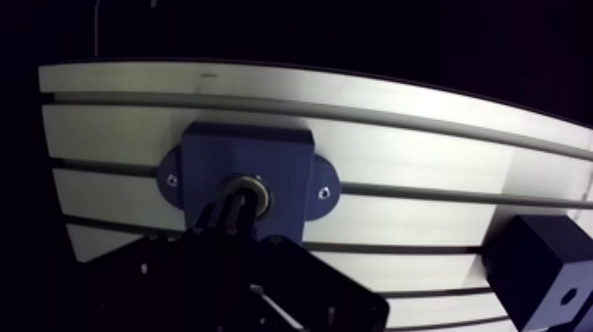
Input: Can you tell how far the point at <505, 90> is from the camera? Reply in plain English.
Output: Along the camera's viewing axis, the point at <505, 90> is 19.9cm out.
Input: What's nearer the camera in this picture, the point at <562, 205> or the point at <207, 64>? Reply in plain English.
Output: Between the point at <562, 205> and the point at <207, 64>, the lens is nearest to the point at <207, 64>.
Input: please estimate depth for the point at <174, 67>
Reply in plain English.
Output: In camera coordinates, the point at <174, 67> has a depth of 18.7cm.
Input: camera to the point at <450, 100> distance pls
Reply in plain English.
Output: In camera coordinates, the point at <450, 100> has a depth of 19.9cm.
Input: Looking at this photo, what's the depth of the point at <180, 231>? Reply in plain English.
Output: The scene depth at the point at <180, 231> is 24.0cm.
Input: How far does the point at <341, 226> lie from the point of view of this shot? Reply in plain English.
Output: The point at <341, 226> appears at a camera distance of 23.8cm.
